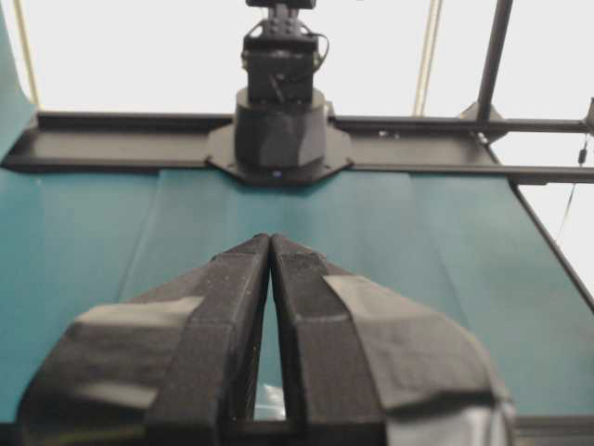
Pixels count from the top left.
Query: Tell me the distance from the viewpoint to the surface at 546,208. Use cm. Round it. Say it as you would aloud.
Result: seventy-four centimetres
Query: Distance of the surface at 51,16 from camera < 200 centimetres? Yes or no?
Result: yes
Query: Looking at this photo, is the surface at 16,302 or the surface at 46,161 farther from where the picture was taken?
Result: the surface at 46,161
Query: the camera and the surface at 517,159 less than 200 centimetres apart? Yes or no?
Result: yes
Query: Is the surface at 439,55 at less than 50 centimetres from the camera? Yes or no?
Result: no
